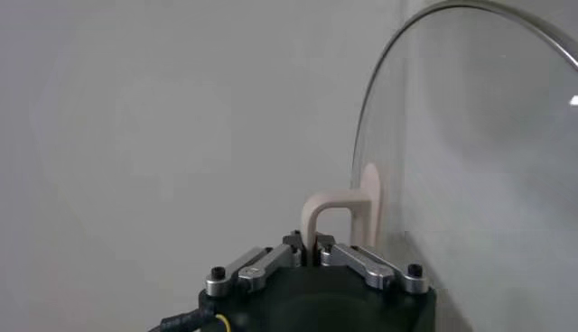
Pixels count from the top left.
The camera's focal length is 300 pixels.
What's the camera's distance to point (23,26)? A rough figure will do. 55 cm
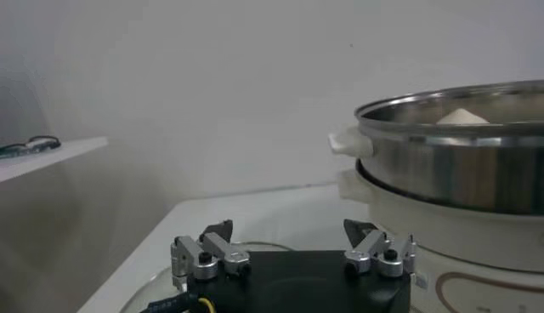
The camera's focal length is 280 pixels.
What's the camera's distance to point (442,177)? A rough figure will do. 24 cm
